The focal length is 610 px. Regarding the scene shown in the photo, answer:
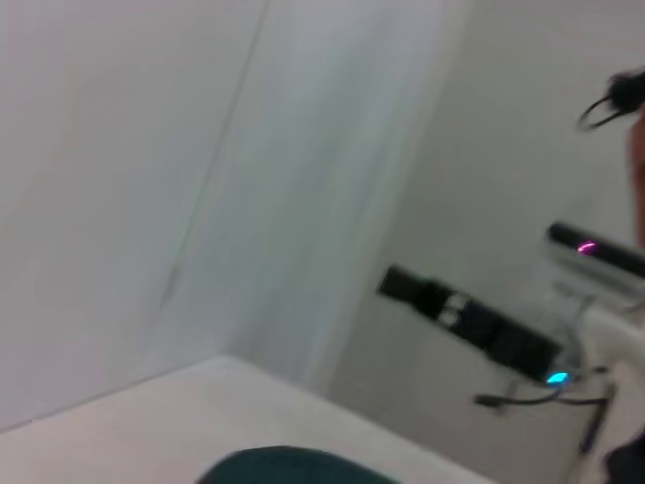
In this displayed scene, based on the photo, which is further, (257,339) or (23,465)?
(257,339)

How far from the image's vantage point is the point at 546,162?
151.4 cm

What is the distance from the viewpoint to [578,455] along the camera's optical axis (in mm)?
1479

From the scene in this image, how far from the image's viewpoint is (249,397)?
80.1 cm

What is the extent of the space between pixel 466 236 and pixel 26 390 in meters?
1.231

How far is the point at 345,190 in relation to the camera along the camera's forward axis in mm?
1124

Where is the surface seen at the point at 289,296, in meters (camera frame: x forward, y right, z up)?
(1.073, -0.046, -0.092)

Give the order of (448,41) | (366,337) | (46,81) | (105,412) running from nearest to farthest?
(46,81), (105,412), (448,41), (366,337)

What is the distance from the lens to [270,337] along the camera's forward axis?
3.480 feet

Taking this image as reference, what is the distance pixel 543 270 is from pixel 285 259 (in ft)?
2.648

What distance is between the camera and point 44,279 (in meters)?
0.484

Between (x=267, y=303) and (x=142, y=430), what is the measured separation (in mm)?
390

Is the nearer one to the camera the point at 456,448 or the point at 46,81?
the point at 46,81

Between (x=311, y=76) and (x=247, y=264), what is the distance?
10.45 inches

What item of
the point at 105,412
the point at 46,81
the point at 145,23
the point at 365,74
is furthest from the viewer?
the point at 365,74

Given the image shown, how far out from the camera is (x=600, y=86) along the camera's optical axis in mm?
1486

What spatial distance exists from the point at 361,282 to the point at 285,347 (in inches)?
18.02

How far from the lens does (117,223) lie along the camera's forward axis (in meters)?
0.539

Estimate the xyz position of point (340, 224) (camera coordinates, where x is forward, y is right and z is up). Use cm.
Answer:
(117.9, 4.7, 3.9)

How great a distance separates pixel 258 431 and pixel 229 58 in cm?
41.6

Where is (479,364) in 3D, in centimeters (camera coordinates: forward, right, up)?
(155.1, 41.0, -30.2)

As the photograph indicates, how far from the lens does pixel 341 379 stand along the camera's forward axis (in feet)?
5.487

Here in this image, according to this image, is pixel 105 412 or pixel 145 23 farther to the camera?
pixel 105 412
